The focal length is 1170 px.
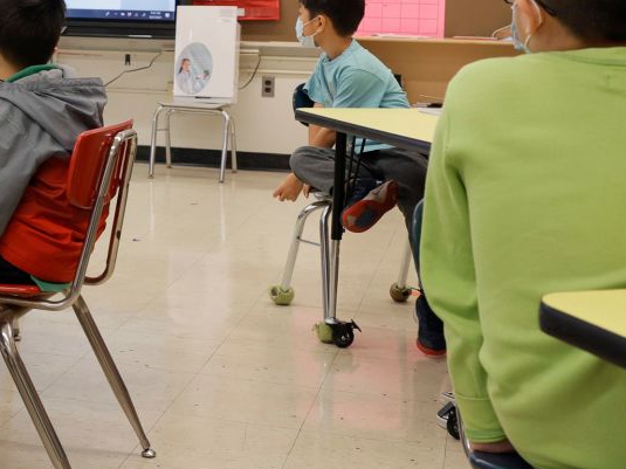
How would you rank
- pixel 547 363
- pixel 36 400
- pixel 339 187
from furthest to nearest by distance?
pixel 339 187
pixel 36 400
pixel 547 363

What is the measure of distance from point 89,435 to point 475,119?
1437mm

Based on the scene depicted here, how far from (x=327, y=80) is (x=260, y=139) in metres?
2.88

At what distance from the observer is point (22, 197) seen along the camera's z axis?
199 centimetres

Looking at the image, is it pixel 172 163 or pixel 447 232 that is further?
pixel 172 163

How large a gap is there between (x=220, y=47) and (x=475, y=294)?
4.71 metres

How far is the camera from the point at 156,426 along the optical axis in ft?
8.31

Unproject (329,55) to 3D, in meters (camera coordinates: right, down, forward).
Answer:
(0.05, -0.54, 3.56)

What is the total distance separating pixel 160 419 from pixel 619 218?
1.56 m

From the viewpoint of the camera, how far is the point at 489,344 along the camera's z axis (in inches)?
50.7

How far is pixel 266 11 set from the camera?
20.1 feet

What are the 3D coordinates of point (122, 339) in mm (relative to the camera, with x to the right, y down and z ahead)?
(-509, 284, 3131)

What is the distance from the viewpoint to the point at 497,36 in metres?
5.88

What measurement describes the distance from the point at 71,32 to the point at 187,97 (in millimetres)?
787

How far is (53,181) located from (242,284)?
1.87 metres

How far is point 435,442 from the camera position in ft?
8.46

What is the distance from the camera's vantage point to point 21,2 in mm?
2065

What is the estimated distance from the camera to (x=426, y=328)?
321 centimetres

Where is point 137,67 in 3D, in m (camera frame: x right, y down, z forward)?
(-0.94, -0.91, 6.27)

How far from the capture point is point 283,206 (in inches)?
209

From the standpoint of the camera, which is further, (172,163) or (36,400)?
(172,163)

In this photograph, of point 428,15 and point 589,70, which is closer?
point 589,70

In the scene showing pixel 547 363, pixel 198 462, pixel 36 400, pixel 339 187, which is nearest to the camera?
pixel 547 363
